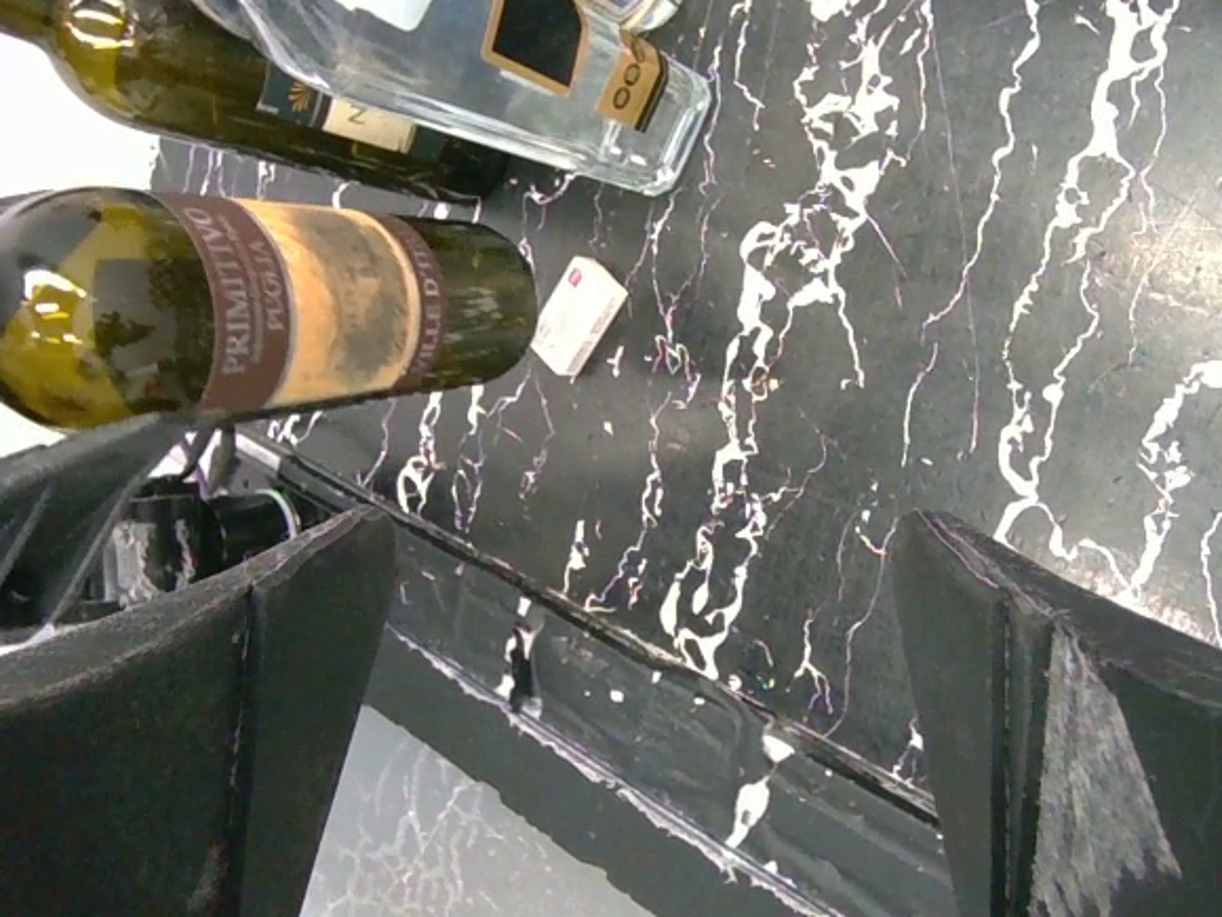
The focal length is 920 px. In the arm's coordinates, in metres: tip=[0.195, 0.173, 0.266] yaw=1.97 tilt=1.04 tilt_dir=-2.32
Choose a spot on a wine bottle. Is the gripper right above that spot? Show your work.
Wine bottle: at (129, 300)
Going straight down, the gripper lands at: (1032, 480)
Gap right in the picture ~ -0.165 m
Gap up in the picture ~ 0.053 m
Picture right, in the arm's axes = (cos(yaw), sin(yaw)) = (cos(1.97), sin(1.97)) = (-0.389, 0.921)
Picture up, in the arm's axes = (-sin(yaw), cos(yaw)) = (-0.921, -0.389)
Move = gap right * picture right + gap up * picture up = -0.165 * (-0.389, 0.921) + 0.053 * (-0.921, -0.389) = (0.015, -0.173) m
Target = tip + move = (0.195, 0.173) + (0.015, -0.173) = (0.210, 0.000) m
Distance to move = sqrt(0.015**2 + (-0.173)**2) = 0.174 m
Lined up (within 0.02 m)? 0.174 >= 0.02, so no
